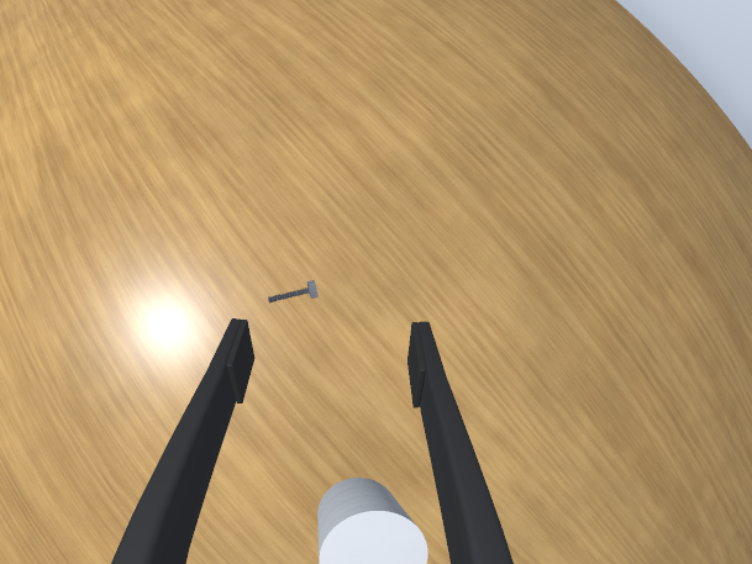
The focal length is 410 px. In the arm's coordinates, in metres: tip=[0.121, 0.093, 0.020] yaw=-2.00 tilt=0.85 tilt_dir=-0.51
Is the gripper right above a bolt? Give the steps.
Bolt: at (301, 291)
Where the gripper would land if it went straight down: (325, 354)
Offset right in the image ≈ -0.014 m
Offset up in the image ≈ 0.033 m
Image right, in the arm's axes = (cos(yaw), sin(yaw)) = (cos(-2.00), sin(-2.00)) = (-0.416, -0.909)
Image up, in the arm's axes = (-sin(yaw), cos(yaw)) = (0.909, -0.416)
Move = offset right · image right + offset up · image up = -0.014 · (-0.416, -0.909) + 0.033 · (0.909, -0.416) = (0.036, -0.001) m
Goal = tip + move = (0.121, 0.093) + (0.036, -0.001) = (0.157, 0.092) m
Distance to move = √(0.036² + (-0.001)²) = 0.036 m
Lined up (within 0.02 m)? 0.036 ≥ 0.02, so no
